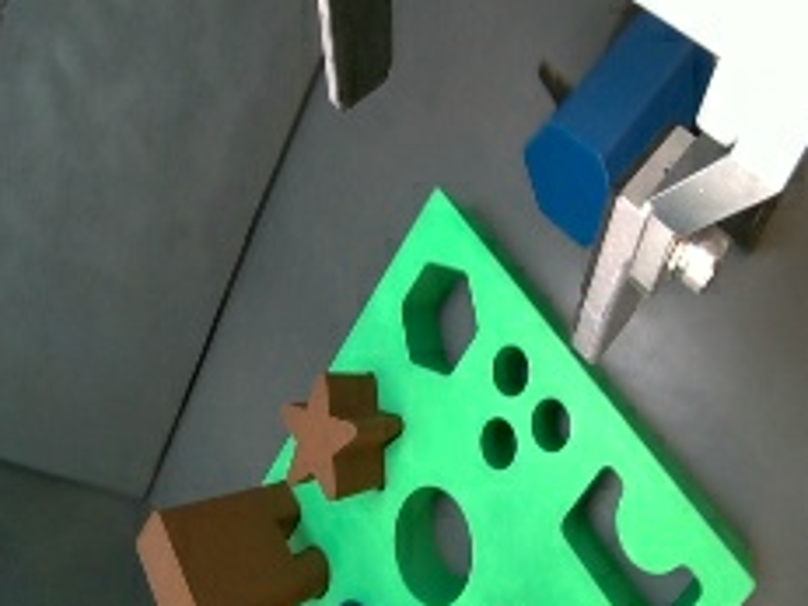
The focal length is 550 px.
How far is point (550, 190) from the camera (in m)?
0.248
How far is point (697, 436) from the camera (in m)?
0.308
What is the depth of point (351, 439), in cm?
29.8
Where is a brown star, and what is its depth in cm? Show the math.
Pixel: (344, 436)
Endpoints: (295, 436), (397, 436)
Size in the image = 397 - 295 = 102 px
Real size ~ 6.0 cm
Distance from the camera = focal length * real size / size in the image = 550 * 6.0 / 102 = 32.4 cm
